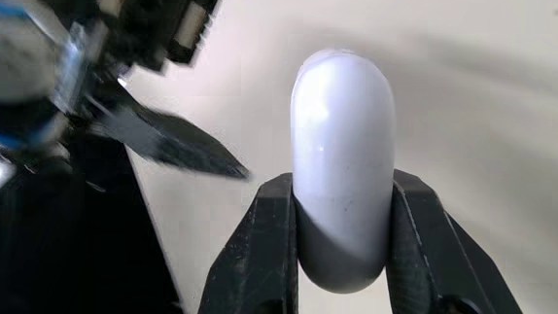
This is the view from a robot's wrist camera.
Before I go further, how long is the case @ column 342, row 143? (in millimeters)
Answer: 49 millimeters.
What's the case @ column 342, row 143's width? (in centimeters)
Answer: 2.0 centimeters.
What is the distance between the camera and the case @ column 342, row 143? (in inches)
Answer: 2.8 inches.
